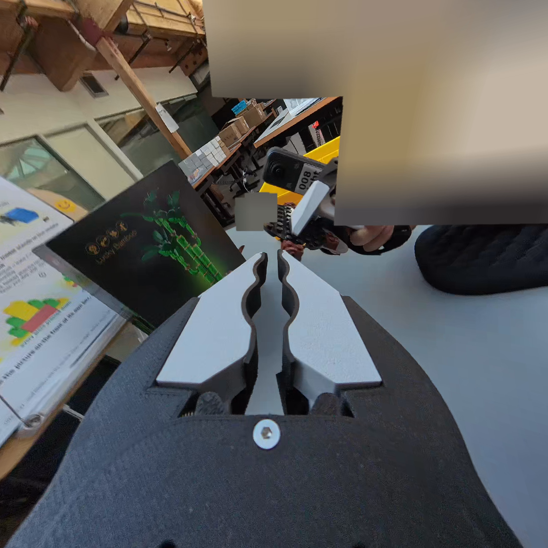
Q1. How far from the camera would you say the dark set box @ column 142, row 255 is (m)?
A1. Roughly 0.283 metres from the viewpoint.

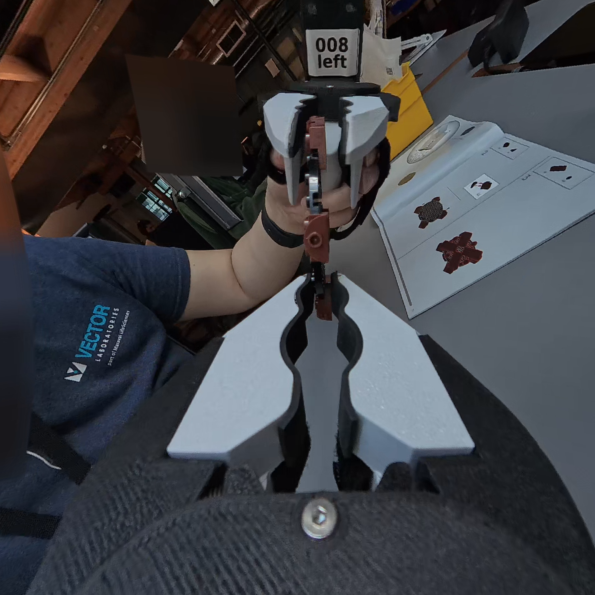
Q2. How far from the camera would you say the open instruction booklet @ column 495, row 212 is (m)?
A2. Roughly 0.267 metres from the viewpoint.

